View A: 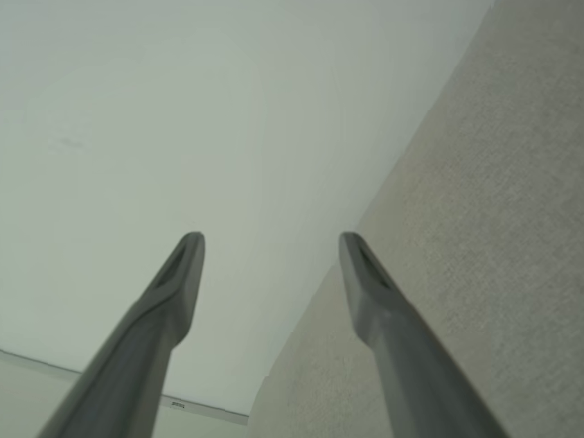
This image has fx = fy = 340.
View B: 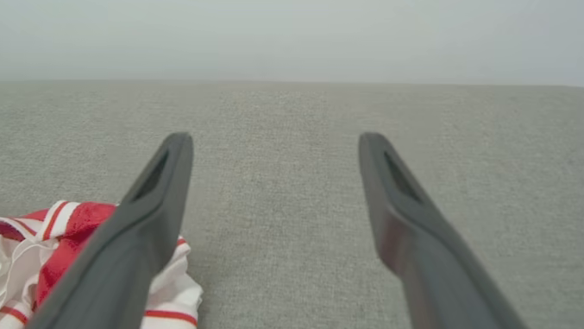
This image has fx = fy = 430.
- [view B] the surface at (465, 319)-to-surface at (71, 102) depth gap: 38.2 cm
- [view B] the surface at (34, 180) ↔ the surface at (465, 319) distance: 36.6 cm
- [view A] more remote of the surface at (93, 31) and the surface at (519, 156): The surface at (93, 31)
